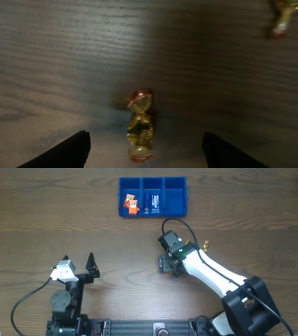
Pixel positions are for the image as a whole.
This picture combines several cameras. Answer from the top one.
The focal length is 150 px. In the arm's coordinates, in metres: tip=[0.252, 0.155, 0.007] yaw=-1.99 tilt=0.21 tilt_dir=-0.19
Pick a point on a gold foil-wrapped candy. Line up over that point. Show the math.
Gold foil-wrapped candy: at (140, 127)
Where the gripper would land: (150, 120)
Error right in the picture ≈ -0.007 m
Error up in the picture ≈ -0.004 m
Picture right, in the arm's axes = (cos(yaw), sin(yaw)) = (cos(-1.99), sin(-1.99)) = (-0.407, -0.913)
Picture up, in the arm's axes = (-sin(yaw), cos(yaw)) = (0.913, -0.407)
Move = error right × picture right + error up × picture up = -0.007 × (-0.407, -0.913) + (-0.004) × (0.913, -0.407) = (-0.001, 0.008) m
Target = tip + move = (0.252, 0.155) + (-0.001, 0.008) = (0.251, 0.163) m
Length of the move = √((-0.001)² + 0.008²) = 0.008 m
Lined up to begin with (within 0.02 m)? 0.008 < 0.02, so yes
